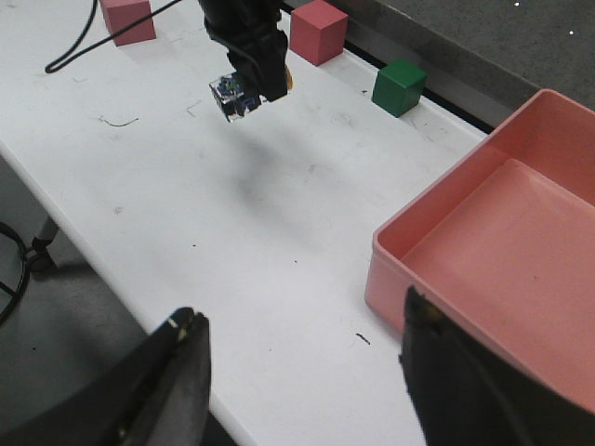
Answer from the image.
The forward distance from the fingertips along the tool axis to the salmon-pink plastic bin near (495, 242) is 362 mm.
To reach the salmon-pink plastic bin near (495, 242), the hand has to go right.
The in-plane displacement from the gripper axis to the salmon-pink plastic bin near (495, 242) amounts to 212 mm to the right and 135 mm down.
